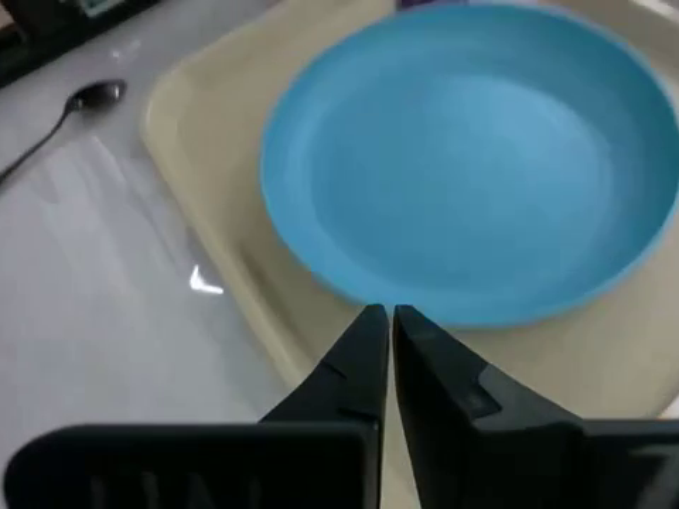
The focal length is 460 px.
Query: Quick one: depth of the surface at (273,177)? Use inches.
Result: 11.9 inches
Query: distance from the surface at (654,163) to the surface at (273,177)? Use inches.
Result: 9.0 inches
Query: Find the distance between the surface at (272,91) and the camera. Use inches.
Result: 15.6 inches
